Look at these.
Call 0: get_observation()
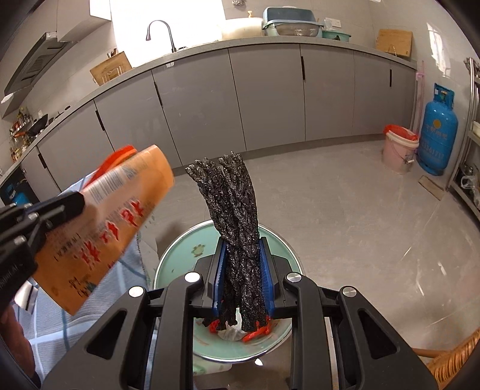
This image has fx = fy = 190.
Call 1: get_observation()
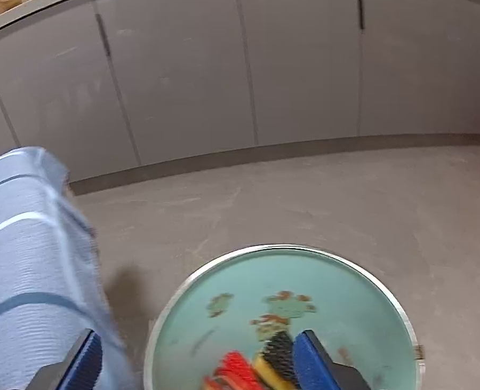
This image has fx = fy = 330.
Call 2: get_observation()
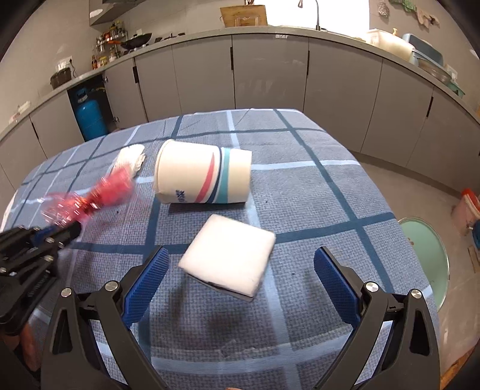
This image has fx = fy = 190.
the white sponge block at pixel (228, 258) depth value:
12.4 centimeters.
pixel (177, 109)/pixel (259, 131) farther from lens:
Pixel (177, 109).
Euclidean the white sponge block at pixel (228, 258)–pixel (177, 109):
136.9 centimeters.
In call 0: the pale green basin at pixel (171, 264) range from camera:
27.6 centimeters.
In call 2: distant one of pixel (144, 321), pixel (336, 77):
Pixel (336, 77).
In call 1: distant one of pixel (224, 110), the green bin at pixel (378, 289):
Pixel (224, 110).
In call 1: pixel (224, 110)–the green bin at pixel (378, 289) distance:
93.0 centimeters.
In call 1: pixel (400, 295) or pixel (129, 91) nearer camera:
Pixel (400, 295).
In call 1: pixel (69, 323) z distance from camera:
16.3 centimeters.
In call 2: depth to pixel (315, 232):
16.5 centimeters.
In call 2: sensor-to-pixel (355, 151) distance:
101.0 centimeters.
